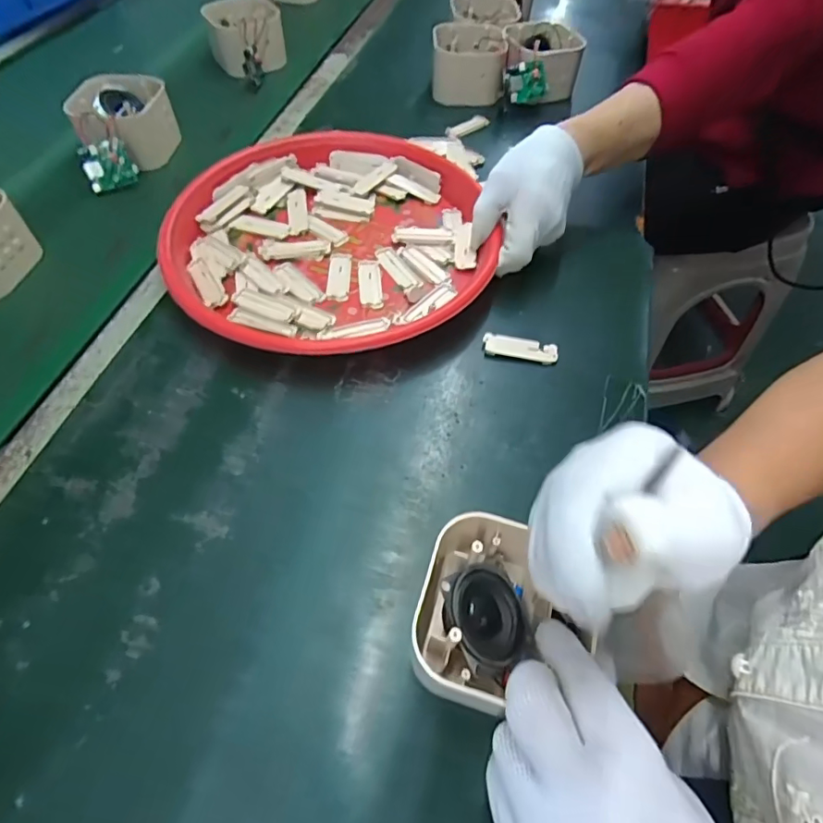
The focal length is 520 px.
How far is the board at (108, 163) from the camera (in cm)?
53.0
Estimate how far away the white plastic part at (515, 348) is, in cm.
42.4
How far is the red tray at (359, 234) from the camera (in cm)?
47.6
